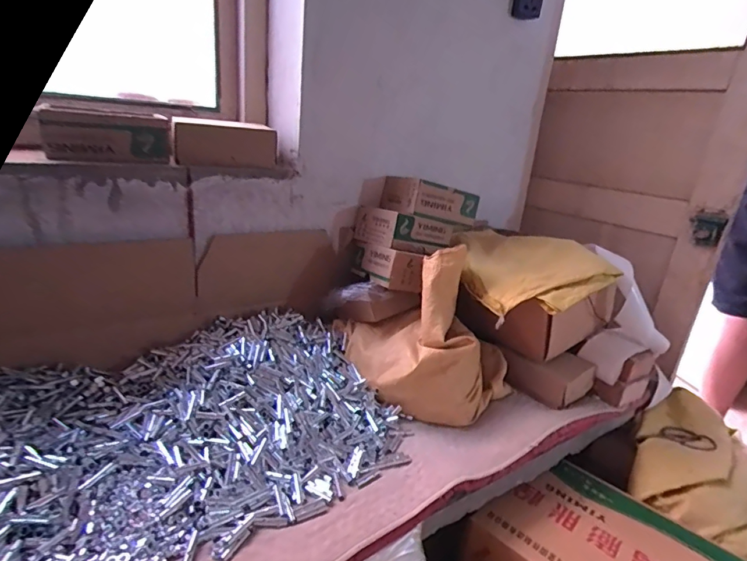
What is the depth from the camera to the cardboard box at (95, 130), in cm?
66.8
